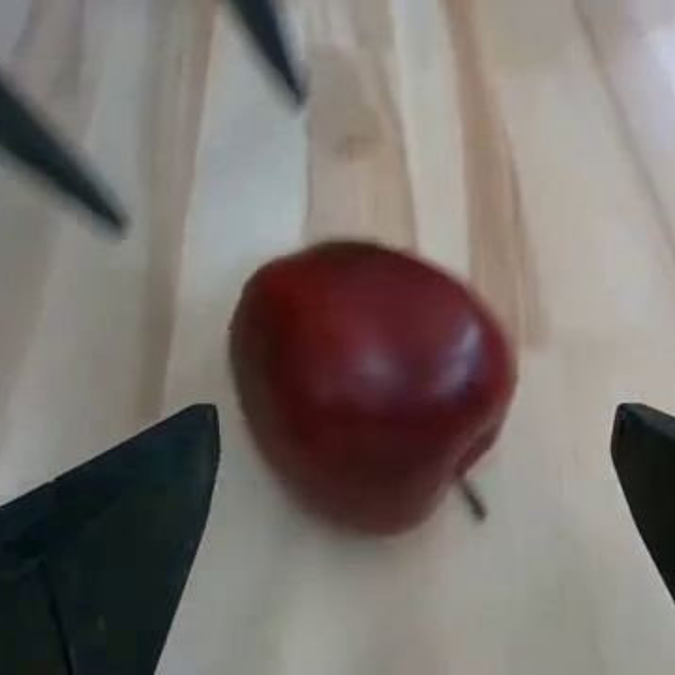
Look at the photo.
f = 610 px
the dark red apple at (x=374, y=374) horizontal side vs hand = left
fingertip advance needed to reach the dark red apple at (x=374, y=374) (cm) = 2.5
